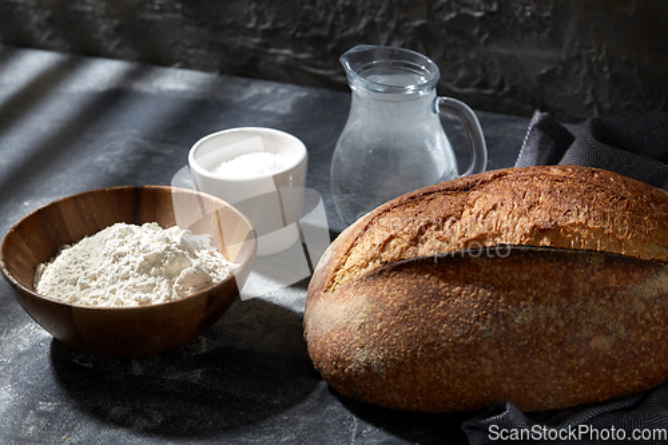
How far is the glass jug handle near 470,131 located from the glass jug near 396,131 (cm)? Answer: 5.8 cm
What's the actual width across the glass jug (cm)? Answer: 11.0 cm
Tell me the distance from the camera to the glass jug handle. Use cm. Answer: 76.0 cm
